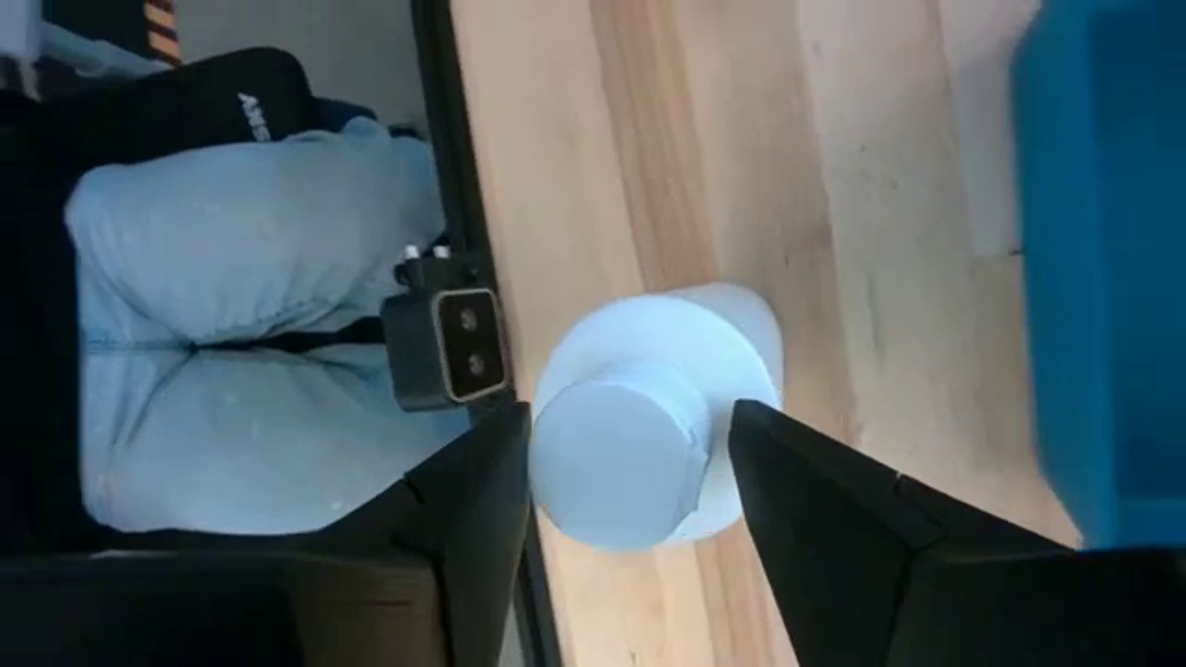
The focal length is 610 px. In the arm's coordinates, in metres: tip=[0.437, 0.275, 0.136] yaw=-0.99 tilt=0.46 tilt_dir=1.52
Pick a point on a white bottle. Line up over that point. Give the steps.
White bottle: at (649, 436)
Where the gripper would land: (647, 432)
Error right in the picture ≈ 0.004 m
Error up in the picture ≈ 0.003 m
Picture right, in the arm's axes = (cos(yaw), sin(yaw)) = (cos(-0.99), sin(-0.99)) = (0.549, -0.836)
Picture up, in the arm's axes = (-sin(yaw), cos(yaw)) = (0.836, 0.549)
Move = error right * picture right + error up * picture up = 0.004 * (0.549, -0.836) + 0.003 * (0.836, 0.549) = (0.005, -0.002) m
Target = tip + move = (0.437, 0.275) + (0.005, -0.002) = (0.442, 0.273) m
Distance to move = sqrt(0.005^2 + (-0.002)^2) = 0.005 m
Lined up to begin with (within 0.02 m)? 0.005 < 0.02, so yes
